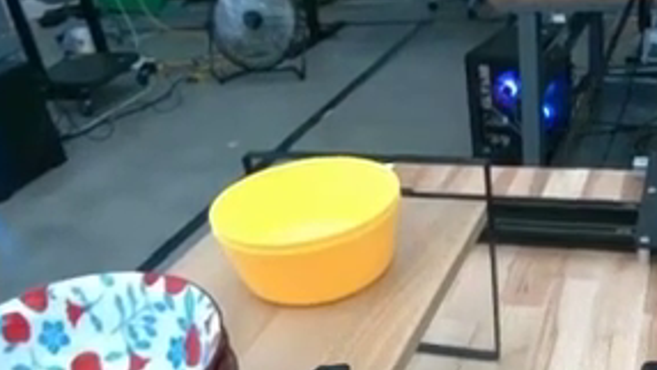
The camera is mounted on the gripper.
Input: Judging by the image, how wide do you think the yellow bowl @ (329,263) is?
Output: about 0.103 m
